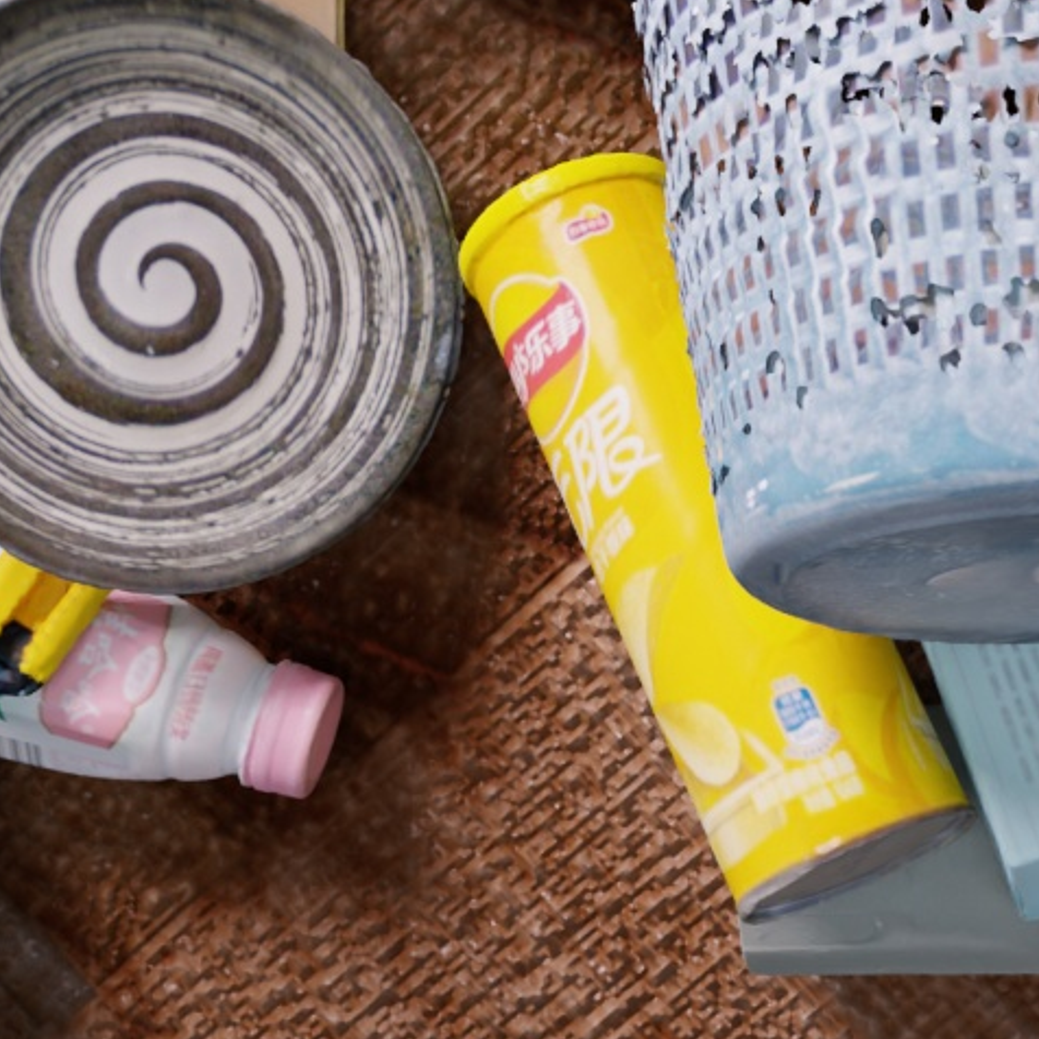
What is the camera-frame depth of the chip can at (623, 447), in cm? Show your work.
Opposite edges: (531, 176), (860, 883)
Real size across the view ≈ 21.9 cm
Apparent size = √((860 − 531)² + (883 − 176)²) = 780 px
Focal length ≈ 2000 px
Distance from the camera = focal length × real size ÷ apparent size = 2000 × 21.9 ÷ 780 = 56.2 cm
